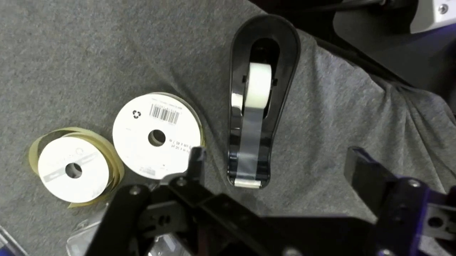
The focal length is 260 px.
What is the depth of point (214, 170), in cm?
33.1
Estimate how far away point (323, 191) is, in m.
0.34
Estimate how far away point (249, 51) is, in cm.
24.9
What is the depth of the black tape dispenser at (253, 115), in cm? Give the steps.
Real size ~ 16.6 cm
Opposite edges: (240, 187), (272, 15)
Size in the image = sqrt((272 - 240)**2 + (187 - 15)**2) = 175 px
Distance from the camera = focal length * real size / size in the image = 260 * 16.6 / 175 = 24.7 cm
